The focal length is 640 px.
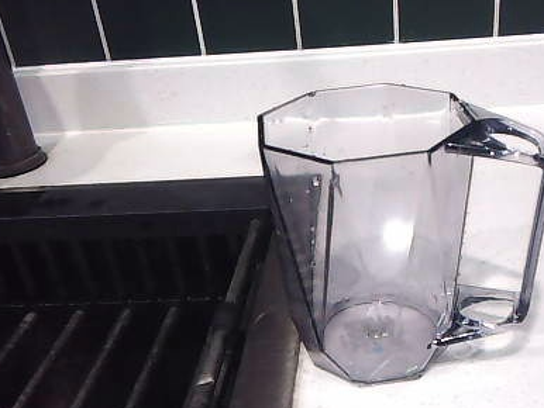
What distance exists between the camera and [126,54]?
1.769ft

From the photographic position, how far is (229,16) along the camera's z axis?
515mm

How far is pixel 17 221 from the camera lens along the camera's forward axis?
0.419 meters

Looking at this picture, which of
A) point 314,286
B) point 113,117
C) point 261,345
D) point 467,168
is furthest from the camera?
point 113,117

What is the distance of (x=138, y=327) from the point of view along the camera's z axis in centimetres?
42.6

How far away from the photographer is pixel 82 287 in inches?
17.27

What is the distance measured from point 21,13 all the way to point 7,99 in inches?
3.70

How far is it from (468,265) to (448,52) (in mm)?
230

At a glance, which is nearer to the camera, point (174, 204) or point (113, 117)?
point (174, 204)

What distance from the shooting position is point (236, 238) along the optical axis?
40.4cm

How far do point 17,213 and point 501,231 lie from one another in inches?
11.59

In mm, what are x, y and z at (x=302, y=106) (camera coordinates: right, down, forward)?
(12, -39, 256)

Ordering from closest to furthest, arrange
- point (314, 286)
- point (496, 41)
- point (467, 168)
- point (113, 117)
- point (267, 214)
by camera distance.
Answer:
point (467, 168) → point (314, 286) → point (267, 214) → point (496, 41) → point (113, 117)

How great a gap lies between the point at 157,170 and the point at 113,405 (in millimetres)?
174

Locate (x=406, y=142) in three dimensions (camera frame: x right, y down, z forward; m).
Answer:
(0.054, -0.025, 0.257)

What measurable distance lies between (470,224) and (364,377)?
14.0cm

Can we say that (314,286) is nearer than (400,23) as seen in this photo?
Yes

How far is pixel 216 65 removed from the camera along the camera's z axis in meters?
0.521

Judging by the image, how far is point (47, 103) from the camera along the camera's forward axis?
21.82 inches

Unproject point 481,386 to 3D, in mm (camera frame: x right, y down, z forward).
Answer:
(82, 72, 243)

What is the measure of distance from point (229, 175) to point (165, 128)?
117mm

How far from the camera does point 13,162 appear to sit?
0.493 metres

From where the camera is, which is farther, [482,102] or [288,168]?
[482,102]
